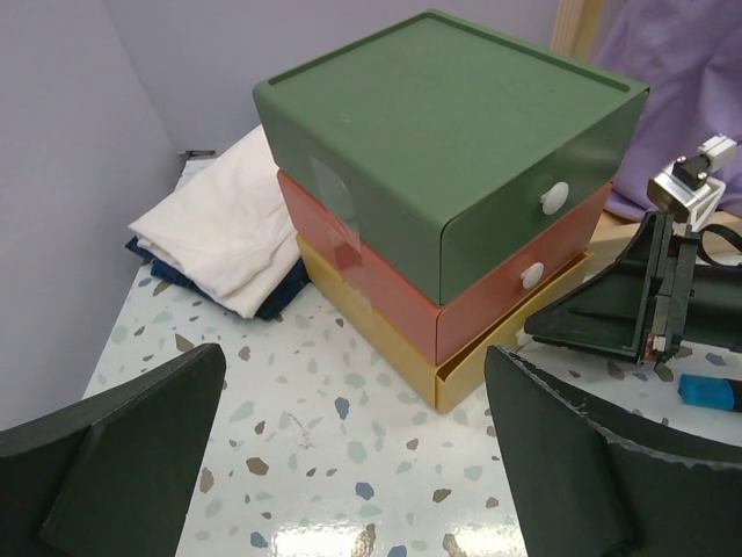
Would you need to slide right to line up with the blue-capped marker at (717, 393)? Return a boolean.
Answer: true
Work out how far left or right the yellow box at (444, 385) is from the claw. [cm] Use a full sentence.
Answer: The horizontal offset in the image from the tool tip to the yellow box at (444, 385) is 5.9 centimeters to the right.
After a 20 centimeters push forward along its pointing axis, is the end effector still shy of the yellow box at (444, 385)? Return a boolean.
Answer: false
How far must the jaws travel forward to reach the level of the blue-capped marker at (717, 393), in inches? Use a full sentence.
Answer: Counting only the direction the gripper points, the blue-capped marker at (717, 393) is ahead of the jaw tips by 3.6 inches.
